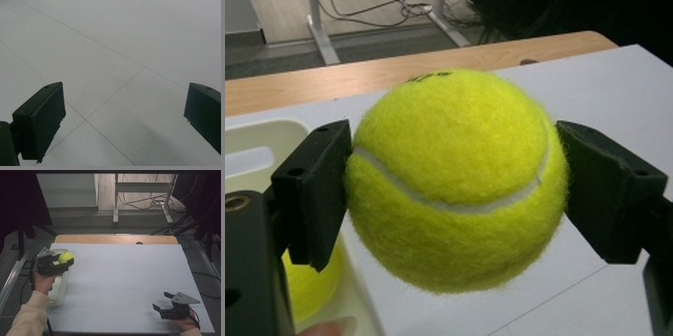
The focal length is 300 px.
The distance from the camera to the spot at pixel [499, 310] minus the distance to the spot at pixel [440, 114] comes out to 17.7 cm.
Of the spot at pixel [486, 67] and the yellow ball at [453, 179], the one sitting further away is the spot at pixel [486, 67].
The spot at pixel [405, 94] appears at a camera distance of 7.2 cm.
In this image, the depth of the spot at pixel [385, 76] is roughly 45.3 cm.
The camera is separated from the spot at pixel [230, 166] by 27.6 cm.
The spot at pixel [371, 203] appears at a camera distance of 6.8 cm.
